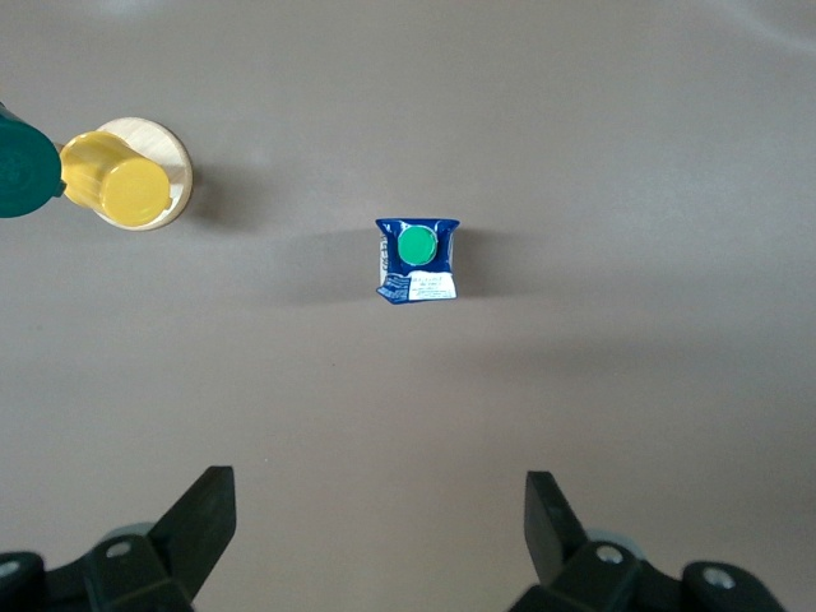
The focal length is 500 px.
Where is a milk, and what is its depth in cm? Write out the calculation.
Location: (420, 260)
Endpoints: (418, 218), (418, 301)
Apparent size = 301 − 218 = 83 px
Physical size ≈ 6.9 cm
Depth = focal length × physical size / apparent size = 500 × 6.9 / 83 = 41.6 cm
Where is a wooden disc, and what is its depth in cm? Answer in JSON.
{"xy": [156, 138], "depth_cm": 57.8}
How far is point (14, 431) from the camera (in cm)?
63.5
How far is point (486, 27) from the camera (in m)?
0.566
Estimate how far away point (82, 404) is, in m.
0.630
